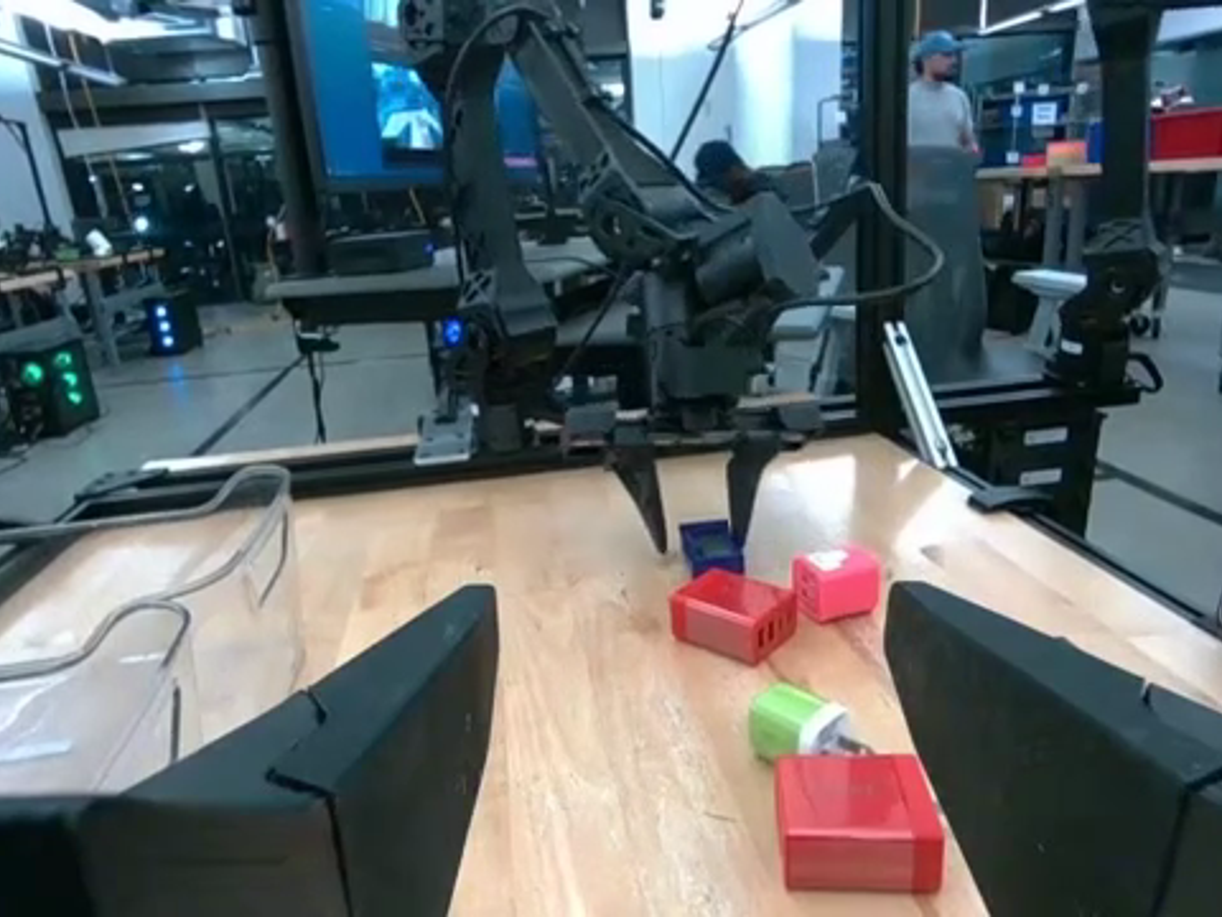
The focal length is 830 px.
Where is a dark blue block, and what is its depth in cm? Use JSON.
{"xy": [711, 546], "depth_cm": 54.9}
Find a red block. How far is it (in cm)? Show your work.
Position in the image: (734, 612)
Edges: (674, 594), (789, 634)
Size in the image = √((789 - 674)² + (634 - 594)²) = 122 px
Real size ≈ 6.6 cm
Distance from the camera = focal length × real size / size in the image = 830 × 6.6 / 122 = 44.9 cm
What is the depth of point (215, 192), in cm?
485.3
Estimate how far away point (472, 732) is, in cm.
9.2
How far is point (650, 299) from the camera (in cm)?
57.4
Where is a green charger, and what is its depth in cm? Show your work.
Position in the image: (795, 722)
Edges: (748, 724), (847, 716)
Size in the image = √((847 - 748)² + (724 - 716)²) = 99 px
Real size ≈ 4.2 cm
Distance from the camera = focal length × real size / size in the image = 830 × 4.2 / 99 = 35.2 cm
